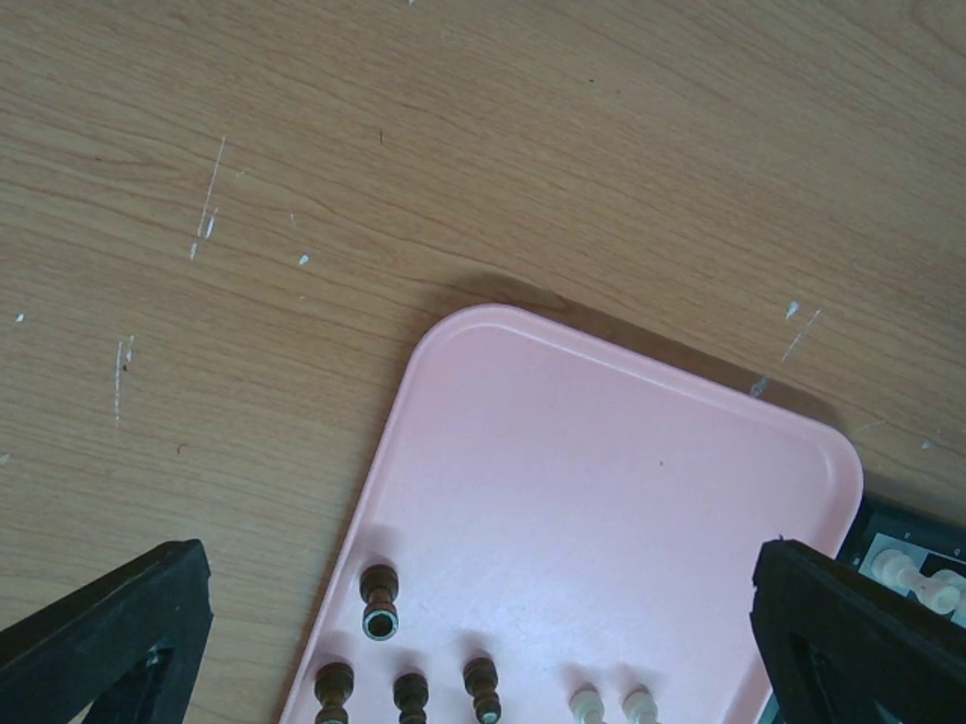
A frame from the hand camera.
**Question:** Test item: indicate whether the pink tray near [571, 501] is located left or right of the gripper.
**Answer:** right

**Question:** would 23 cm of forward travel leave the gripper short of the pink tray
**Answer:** no

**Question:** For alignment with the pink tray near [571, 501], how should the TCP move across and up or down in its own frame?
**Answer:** right 4.0 cm, then down 9.3 cm

